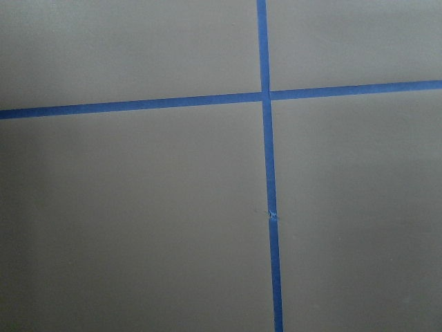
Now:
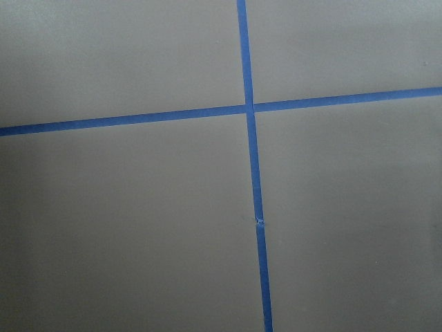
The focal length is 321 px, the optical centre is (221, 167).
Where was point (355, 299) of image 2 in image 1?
[368, 297]
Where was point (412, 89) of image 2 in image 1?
[437, 80]
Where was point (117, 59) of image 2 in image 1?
[126, 39]
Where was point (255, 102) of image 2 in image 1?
[271, 89]
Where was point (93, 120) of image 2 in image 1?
[100, 104]
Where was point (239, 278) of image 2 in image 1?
[249, 273]
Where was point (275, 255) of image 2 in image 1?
[288, 250]
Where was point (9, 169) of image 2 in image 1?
[10, 154]
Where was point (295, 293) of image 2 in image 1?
[307, 290]
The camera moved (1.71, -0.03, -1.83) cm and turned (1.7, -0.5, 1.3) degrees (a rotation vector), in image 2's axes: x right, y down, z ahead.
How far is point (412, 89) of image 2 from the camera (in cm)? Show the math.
Match in image 1: (437, 80)
Lens distortion: small
Without the rotation = (437, 80) rotated by (-1.7, 0.5, -1.3) degrees = (437, 85)
Disparity in x = 437 − 412 = 25 px
Pixels from centre = 437 − 221 = 216 px
Depth = (focal length × move right − pixels from centre × move ahead) ÷ disparity = (321 × 1.71 − 216 × (-1.83)) ÷ 25 = (548.91 − (-395.28)) ÷ 25 = 944.19 ÷ 25 = 37.8 cm
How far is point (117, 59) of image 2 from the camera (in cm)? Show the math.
Match in image 1: (126, 39)
Lens distortion: small
Without the rotation = (126, 39) rotated by (-1.7, 0.5, -1.3) degrees = (127, 52)
Disparity in x = 127 − 117 = 10 px
Pixels from centre = 127 − 221 = -94 px
Depth = (focal length × move right − pixels from centre × move ahead) ÷ disparity = (321 × 1.71 − (-94) × (-1.83)) ÷ 10 = (548.91 − 172.02) ÷ 10 = 376.89 ÷ 10 = 37.7 cm
